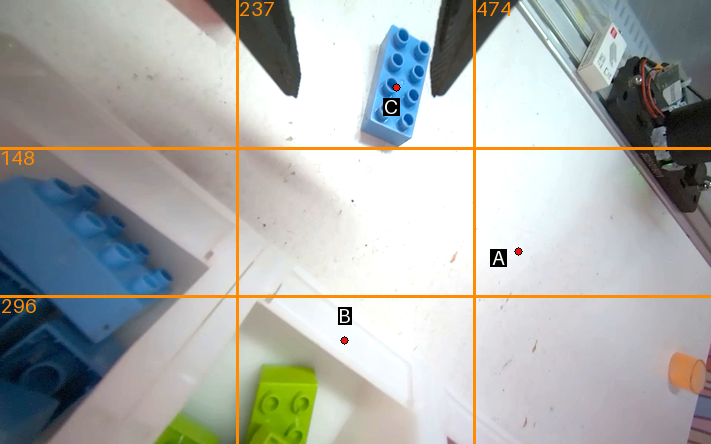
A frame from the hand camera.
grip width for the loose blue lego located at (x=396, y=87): 3 cm
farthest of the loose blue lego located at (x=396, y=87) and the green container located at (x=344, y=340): the loose blue lego
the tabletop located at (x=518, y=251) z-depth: 23 cm
